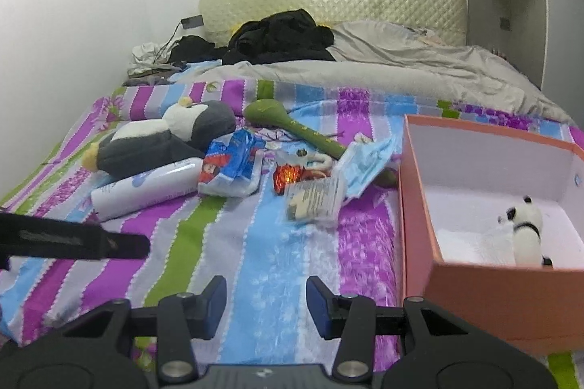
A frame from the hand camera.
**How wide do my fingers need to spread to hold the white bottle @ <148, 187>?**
5.8 centimeters

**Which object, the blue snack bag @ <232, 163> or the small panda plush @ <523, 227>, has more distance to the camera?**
the blue snack bag

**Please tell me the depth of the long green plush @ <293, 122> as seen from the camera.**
62.6 centimeters

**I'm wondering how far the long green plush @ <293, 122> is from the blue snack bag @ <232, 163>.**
22.2 centimeters

